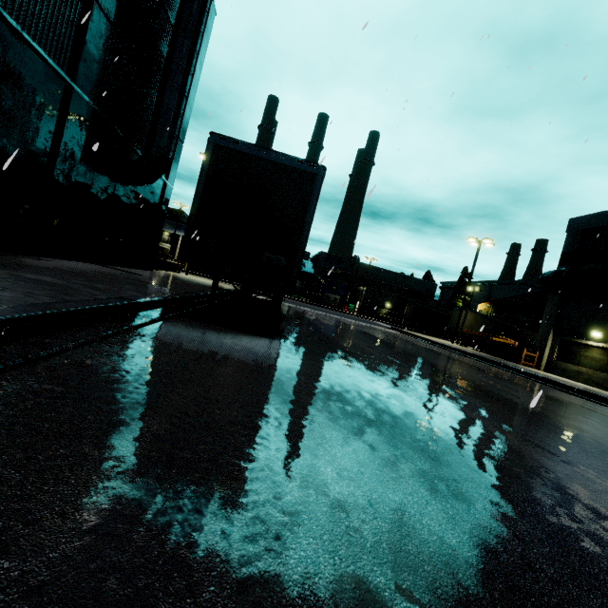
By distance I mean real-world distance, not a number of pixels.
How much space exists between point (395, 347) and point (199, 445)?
11.8m

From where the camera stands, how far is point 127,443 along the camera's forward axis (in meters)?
1.85

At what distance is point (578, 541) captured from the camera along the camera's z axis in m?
2.05

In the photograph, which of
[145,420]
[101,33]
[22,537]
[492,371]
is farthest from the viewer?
[492,371]

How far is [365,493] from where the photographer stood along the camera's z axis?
1973mm

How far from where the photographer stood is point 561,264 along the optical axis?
21328mm

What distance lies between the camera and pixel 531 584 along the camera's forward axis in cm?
156

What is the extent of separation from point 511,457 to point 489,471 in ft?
2.54

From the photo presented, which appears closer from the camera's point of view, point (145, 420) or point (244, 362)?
point (145, 420)

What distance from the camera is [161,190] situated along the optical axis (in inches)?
647

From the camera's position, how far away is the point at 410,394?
503cm

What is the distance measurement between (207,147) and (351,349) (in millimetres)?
6141

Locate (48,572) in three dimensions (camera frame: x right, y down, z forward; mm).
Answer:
(-877, 922, 1045)

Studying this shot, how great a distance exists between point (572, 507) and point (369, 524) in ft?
6.89

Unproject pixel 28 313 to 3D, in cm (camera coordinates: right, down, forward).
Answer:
(-270, 9, 298)

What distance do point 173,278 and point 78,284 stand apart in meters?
10.1

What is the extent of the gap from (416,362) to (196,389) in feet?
26.5

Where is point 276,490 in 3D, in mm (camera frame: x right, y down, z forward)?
(-158, 1090, 1775)

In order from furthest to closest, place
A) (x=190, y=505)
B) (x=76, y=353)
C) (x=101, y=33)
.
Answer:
(x=101, y=33) → (x=76, y=353) → (x=190, y=505)

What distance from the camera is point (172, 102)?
11438 mm

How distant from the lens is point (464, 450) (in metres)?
3.16

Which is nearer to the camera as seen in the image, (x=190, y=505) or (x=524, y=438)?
(x=190, y=505)

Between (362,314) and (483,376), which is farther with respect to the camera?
(362,314)
